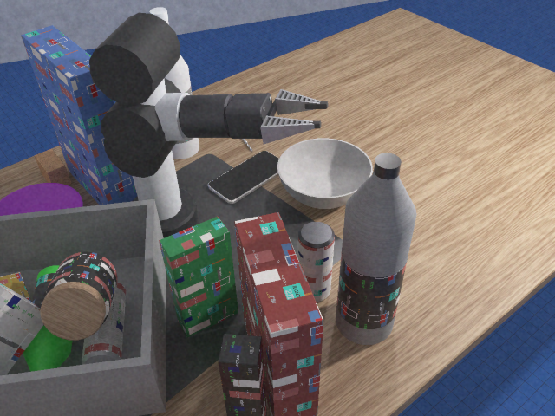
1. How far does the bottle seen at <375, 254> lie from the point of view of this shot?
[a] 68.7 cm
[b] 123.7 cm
a
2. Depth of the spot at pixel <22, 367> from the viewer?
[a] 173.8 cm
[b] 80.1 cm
b
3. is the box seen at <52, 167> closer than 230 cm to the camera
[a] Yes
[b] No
a
